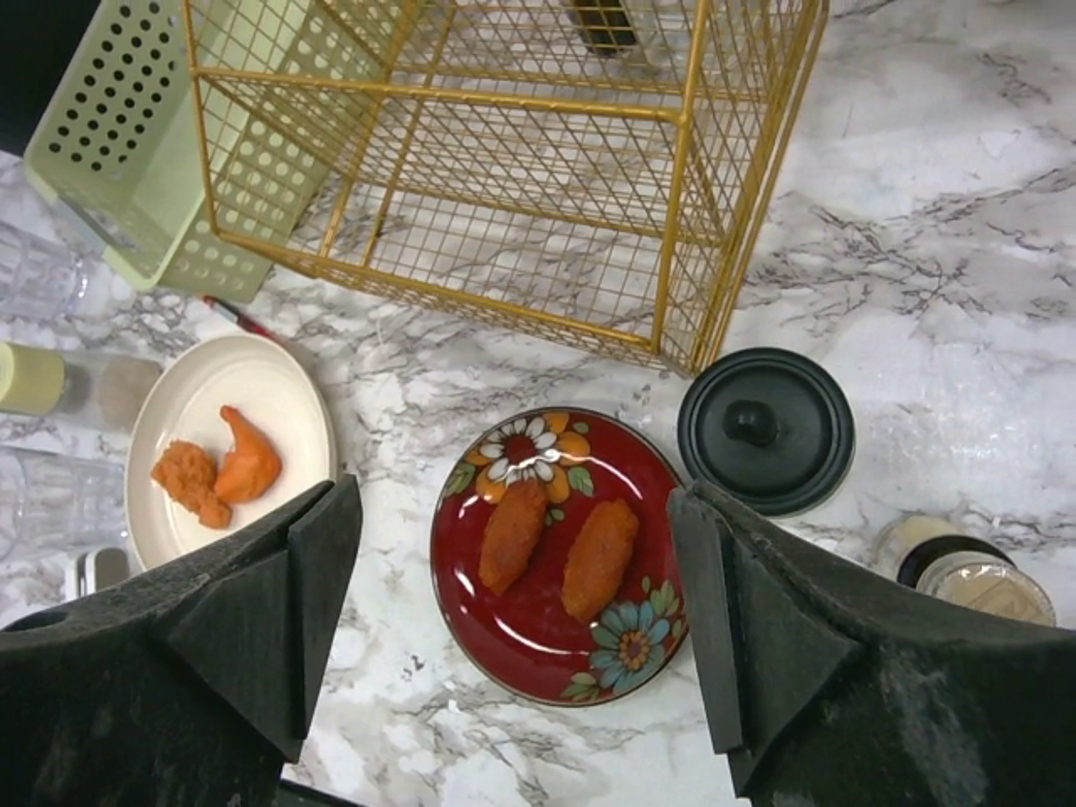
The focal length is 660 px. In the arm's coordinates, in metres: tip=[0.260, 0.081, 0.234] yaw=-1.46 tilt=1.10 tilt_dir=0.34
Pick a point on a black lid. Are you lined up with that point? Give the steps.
Black lid: pixel (767, 429)
Where the gripper would land if lowered vertically: (706, 511)
Error right in the image ≈ 0.048 m
Error up in the image ≈ 0.022 m
Image right, in the arm's axes = (cos(yaw), sin(yaw)) = (cos(-1.46), sin(-1.46)) = (0.111, -0.994)
Image up, in the arm's axes = (-sin(yaw), cos(yaw)) = (0.994, 0.111)
Move = error right × image right + error up × image up = 0.048 × (0.111, -0.994) + 0.022 × (0.994, 0.111) = (0.027, -0.045) m
Goal = tip + move = (0.260, 0.081) + (0.027, -0.045) = (0.287, 0.036) m
Length of the move = √(0.027² + (-0.045)²) = 0.052 m
Lined up (within 0.02 m)? 0.052 ≥ 0.02, so no
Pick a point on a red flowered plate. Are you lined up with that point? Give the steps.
Red flowered plate: pixel (555, 659)
Where the gripper would land if lowered vertically: (706, 511)
Error right in the image ≈ -0.084 m
Error up in the image ≈ -0.077 m
Image right, in the arm's axes = (cos(yaw), sin(yaw)) = (cos(-1.46), sin(-1.46)) = (0.111, -0.994)
Image up, in the arm's axes = (-sin(yaw), cos(yaw)) = (0.994, 0.111)
Move = error right × image right + error up × image up = -0.084 × (0.111, -0.994) + (-0.077) × (0.994, 0.111) = (-0.086, 0.075) m
Goal = tip + move = (0.260, 0.081) + (-0.086, 0.075) = (0.174, 0.156) m
Length of the move = √((-0.086)² + 0.075²) = 0.114 m
Lined up (within 0.02 m)? 0.114 ≥ 0.02, so no
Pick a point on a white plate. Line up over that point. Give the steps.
White plate: pixel (241, 370)
Where the gripper would land if lowered vertically: (706, 511)
Error right in the image ≈ -0.331 m
Error up in the image ≈ 0.111 m
Image right, in the arm's axes = (cos(yaw), sin(yaw)) = (cos(-1.46), sin(-1.46)) = (0.111, -0.994)
Image up, in the arm's axes = (-sin(yaw), cos(yaw)) = (0.994, 0.111)
Move = error right × image right + error up × image up = -0.331 × (0.111, -0.994) + 0.111 × (0.994, 0.111) = (0.074, 0.341) m
Goal = tip + move = (0.260, 0.081) + (0.074, 0.341) = (0.334, 0.422) m
Length of the move = √(0.074² + 0.341²) = 0.349 m
Already lined up (within 0.02 m)? 0.349 ≥ 0.02, so no
